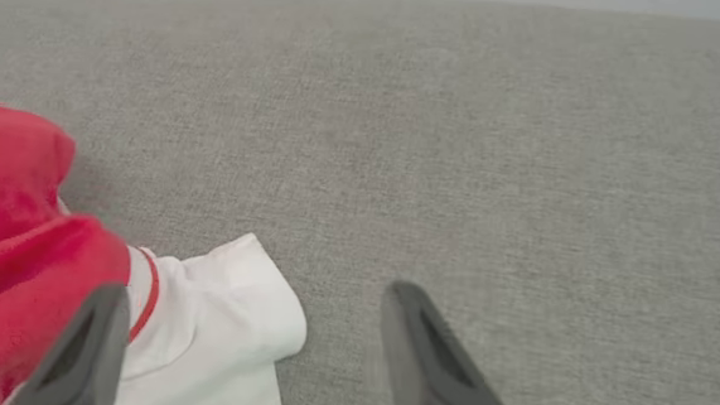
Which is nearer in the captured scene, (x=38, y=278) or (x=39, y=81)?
(x=38, y=278)

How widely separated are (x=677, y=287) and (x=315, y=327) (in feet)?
0.410

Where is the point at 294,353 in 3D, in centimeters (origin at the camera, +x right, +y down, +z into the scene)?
(-2.2, 5.1, 21.1)

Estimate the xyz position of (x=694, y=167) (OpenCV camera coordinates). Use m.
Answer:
(0.132, -0.014, 0.280)

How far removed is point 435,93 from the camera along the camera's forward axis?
305 mm

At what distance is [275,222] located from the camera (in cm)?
24.6

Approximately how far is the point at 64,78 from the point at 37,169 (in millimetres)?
143

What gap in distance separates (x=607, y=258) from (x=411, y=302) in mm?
163

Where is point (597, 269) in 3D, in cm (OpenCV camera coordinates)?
(8.2, 2.4, 24.1)

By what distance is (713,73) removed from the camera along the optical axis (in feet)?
1.090

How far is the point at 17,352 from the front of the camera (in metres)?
0.137

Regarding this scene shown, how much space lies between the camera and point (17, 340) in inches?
5.40

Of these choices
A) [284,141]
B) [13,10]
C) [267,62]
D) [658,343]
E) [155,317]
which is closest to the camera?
[155,317]

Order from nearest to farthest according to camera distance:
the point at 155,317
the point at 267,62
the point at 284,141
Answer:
the point at 155,317, the point at 284,141, the point at 267,62

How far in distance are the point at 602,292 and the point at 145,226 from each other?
168mm

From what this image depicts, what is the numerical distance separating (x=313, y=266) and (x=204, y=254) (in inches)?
1.63

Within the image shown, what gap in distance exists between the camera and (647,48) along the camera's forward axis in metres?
0.348

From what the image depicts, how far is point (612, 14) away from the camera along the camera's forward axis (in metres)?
0.375

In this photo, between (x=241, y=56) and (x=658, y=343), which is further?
(x=241, y=56)

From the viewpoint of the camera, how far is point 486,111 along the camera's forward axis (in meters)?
0.298

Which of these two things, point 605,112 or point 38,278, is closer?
point 38,278

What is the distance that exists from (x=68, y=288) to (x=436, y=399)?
0.110m

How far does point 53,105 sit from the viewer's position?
29.0 cm
